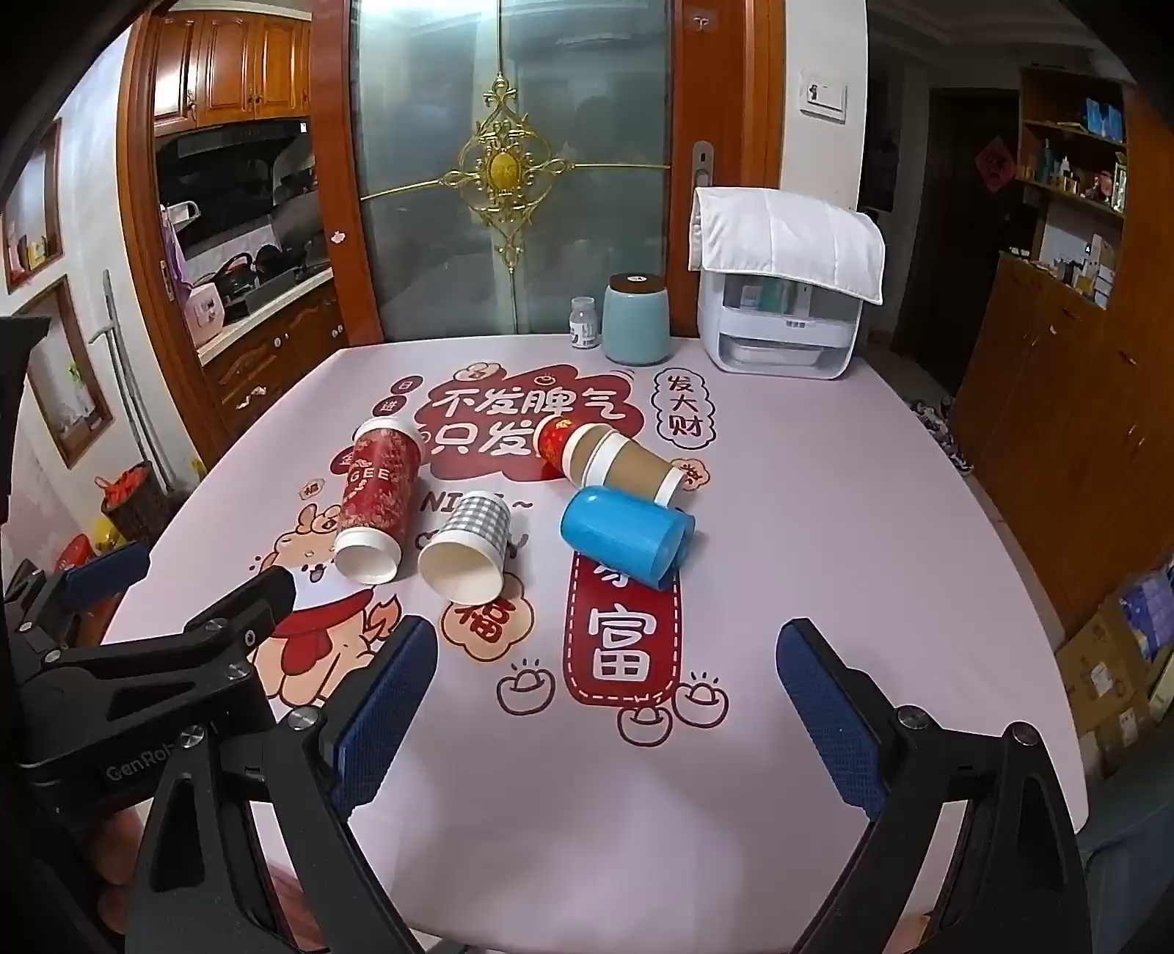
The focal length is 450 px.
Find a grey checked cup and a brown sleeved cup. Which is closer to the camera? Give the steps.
Grey checked cup: pixel (470, 547), depth ≈ 33.2 cm
Brown sleeved cup: pixel (635, 468), depth ≈ 42.0 cm
Comparison: 33.2 < 42.0
Answer: grey checked cup
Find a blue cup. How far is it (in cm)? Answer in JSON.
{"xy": [624, 534], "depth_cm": 36.2}
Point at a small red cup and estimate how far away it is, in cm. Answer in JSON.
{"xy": [560, 439], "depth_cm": 45.8}
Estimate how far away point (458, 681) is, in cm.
31.8
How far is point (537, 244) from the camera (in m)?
0.739
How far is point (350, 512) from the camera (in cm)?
36.0
